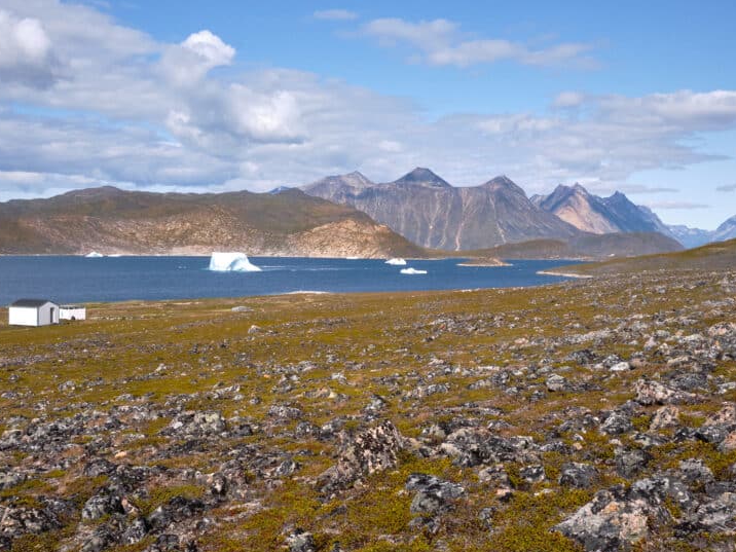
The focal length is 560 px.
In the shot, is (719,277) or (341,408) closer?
(341,408)

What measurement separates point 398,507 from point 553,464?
185 inches

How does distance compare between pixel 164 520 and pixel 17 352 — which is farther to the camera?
pixel 17 352

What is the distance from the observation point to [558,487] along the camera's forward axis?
14.6 m

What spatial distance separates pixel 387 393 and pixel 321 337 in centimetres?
2723

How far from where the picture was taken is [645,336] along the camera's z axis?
3532cm

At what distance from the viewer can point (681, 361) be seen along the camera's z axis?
1017 inches

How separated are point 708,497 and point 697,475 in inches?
38.9

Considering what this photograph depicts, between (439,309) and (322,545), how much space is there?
2471 inches

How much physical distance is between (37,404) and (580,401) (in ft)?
98.6

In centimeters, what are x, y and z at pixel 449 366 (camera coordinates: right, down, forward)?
(495, 551, 3388)

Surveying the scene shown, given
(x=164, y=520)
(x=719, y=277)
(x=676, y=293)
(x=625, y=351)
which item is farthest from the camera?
(x=719, y=277)

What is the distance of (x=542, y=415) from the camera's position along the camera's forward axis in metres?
20.7

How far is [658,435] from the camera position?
1672 cm

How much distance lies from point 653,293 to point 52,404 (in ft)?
198

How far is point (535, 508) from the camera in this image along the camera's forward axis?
13.7 m

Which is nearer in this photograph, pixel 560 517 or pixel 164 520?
pixel 560 517

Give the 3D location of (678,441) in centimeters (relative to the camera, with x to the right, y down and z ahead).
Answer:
(894, 477, 1616)

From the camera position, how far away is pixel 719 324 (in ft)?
115

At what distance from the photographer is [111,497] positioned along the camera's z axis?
1665 cm

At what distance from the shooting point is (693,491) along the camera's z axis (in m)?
13.2

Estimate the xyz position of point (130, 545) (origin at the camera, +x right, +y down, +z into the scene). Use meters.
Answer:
(-6.25, 7.07, 14.63)

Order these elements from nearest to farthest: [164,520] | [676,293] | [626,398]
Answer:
[164,520], [626,398], [676,293]
